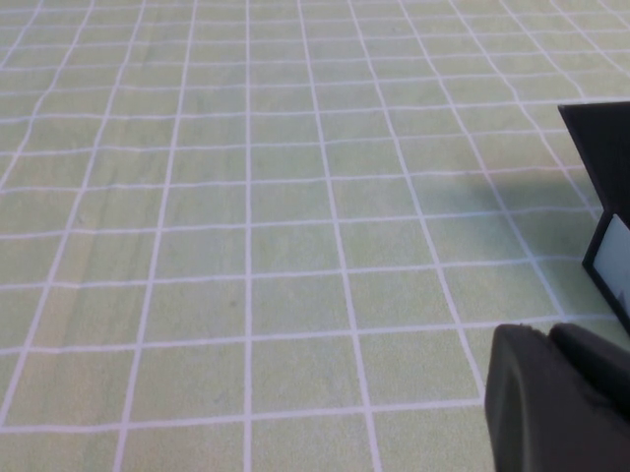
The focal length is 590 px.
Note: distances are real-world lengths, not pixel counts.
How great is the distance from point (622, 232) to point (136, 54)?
14.70 inches

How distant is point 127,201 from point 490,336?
0.682 feet

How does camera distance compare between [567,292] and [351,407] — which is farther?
[567,292]

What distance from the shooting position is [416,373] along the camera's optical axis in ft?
0.82

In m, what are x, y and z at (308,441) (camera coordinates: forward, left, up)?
(0.230, 0.001, -0.076)

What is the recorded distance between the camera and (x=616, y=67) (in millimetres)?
441

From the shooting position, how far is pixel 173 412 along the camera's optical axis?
239mm

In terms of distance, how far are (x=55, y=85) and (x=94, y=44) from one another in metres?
0.07

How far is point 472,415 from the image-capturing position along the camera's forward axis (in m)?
0.24

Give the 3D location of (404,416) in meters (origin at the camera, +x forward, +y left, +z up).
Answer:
(0.236, -0.037, -0.069)

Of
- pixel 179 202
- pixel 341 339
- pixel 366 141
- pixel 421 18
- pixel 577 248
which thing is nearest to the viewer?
pixel 341 339

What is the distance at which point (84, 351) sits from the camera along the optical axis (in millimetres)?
262

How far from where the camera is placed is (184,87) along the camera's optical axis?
43.1 cm

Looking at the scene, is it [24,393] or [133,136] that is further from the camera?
[133,136]

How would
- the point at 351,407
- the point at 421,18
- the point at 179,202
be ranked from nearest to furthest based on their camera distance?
1. the point at 351,407
2. the point at 179,202
3. the point at 421,18

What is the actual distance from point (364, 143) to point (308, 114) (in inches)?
1.98

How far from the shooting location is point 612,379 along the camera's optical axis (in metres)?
0.09

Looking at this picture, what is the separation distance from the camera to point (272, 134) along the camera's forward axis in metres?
0.39

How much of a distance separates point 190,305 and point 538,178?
0.21 metres

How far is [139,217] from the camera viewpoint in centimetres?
32.7

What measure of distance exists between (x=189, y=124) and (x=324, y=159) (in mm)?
98

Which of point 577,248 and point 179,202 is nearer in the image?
point 577,248

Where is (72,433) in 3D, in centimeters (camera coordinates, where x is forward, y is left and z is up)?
(23.4, 9.3, -7.4)
